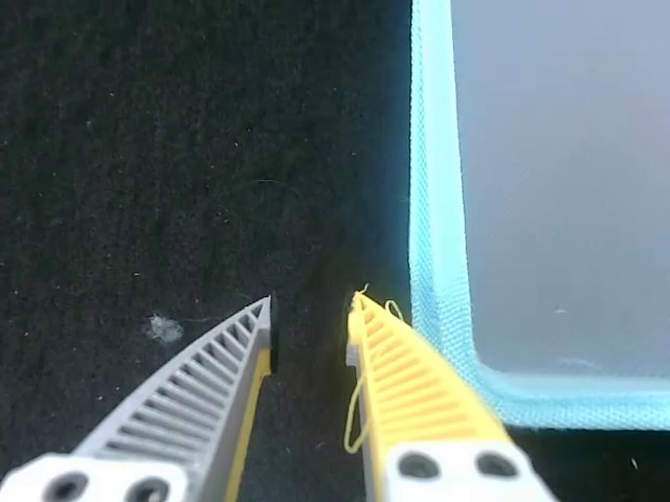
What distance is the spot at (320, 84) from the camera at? 21.0 centimeters
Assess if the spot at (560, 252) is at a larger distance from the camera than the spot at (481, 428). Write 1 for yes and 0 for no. 1
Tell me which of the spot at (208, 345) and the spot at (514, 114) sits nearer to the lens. The spot at (208, 345)
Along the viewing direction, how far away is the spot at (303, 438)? 16.6 centimeters
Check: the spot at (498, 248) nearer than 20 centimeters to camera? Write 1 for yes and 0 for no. 1
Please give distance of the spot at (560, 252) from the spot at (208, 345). 12.6 centimeters
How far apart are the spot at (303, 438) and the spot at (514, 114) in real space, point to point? 14.8 centimeters
